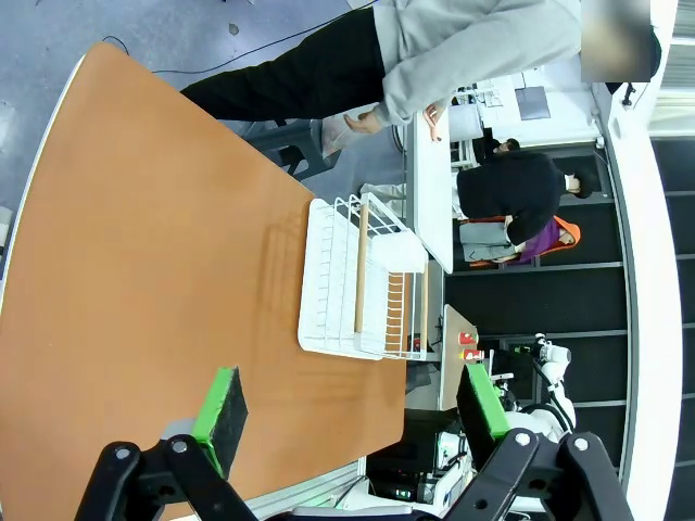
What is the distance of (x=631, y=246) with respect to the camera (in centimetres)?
408.9

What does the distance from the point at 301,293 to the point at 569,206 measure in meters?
5.185

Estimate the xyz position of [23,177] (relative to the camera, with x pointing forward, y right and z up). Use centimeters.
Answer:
(88.6, -98.6, 27.2)

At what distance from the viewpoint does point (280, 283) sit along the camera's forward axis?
704 mm

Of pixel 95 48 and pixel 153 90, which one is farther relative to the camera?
pixel 153 90

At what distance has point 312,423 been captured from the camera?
0.751 m

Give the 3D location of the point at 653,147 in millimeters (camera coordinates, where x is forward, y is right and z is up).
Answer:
(4086, 4236, 1653)

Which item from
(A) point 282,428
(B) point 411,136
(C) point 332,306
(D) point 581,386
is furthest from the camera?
(D) point 581,386

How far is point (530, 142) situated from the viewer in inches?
204.27

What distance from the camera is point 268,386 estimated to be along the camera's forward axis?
2.119 ft

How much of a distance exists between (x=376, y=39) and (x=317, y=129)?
74.2 centimetres

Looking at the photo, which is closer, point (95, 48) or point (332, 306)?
point (95, 48)

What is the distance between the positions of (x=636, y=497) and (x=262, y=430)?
510.7cm

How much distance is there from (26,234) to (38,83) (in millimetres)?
1071

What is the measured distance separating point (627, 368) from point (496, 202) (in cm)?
337.4

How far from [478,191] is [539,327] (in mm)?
2876

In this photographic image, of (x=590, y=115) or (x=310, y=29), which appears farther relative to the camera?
(x=590, y=115)

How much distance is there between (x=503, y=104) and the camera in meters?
4.046

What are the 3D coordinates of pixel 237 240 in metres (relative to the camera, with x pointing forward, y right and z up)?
(0.605, -0.173, 0.041)

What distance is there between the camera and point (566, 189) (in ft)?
7.601

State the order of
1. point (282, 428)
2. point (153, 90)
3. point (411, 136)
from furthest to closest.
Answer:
point (411, 136) → point (282, 428) → point (153, 90)

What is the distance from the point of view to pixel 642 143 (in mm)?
4152

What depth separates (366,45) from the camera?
2.924 feet
